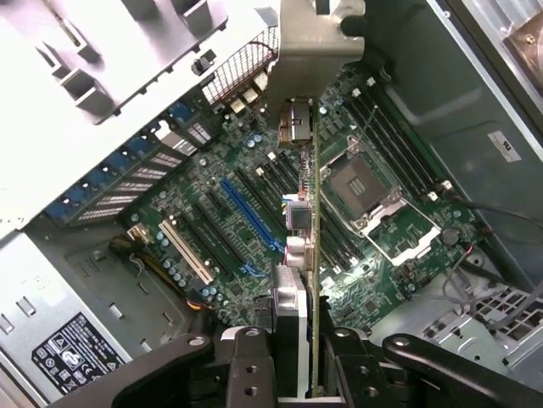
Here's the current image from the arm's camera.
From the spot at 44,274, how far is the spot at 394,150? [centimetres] 35
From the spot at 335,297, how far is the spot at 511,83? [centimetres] 26
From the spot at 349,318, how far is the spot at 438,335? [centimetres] 10
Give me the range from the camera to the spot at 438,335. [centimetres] 32
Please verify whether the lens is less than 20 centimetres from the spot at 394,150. no
